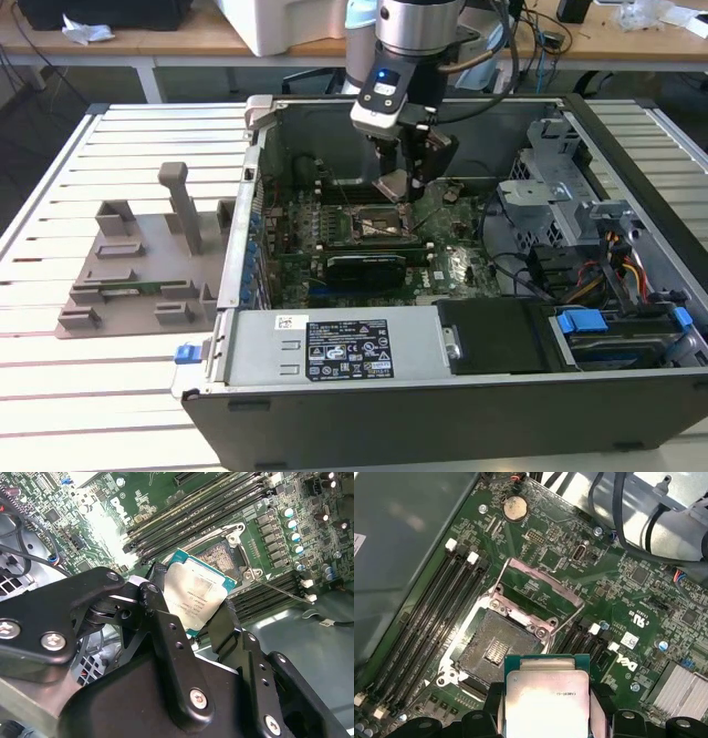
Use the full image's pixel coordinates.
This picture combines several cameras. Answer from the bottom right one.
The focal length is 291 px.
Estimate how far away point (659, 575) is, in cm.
25.6
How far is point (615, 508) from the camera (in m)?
0.200
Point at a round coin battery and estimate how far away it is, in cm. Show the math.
Position in the image: (514, 508)
Opposite edges: (515, 496), (515, 520)
Size in the image = 520 − 496 = 24 px
Actual size ≈ 2.0 cm
Distance from the camera = focal length × actual size / size in the image = 291 × 2.0 / 24 = 24.2 cm
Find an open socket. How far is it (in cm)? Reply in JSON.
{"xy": [491, 649], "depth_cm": 25.0}
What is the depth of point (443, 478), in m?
0.191
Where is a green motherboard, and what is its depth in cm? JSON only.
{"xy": [641, 624], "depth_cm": 25.6}
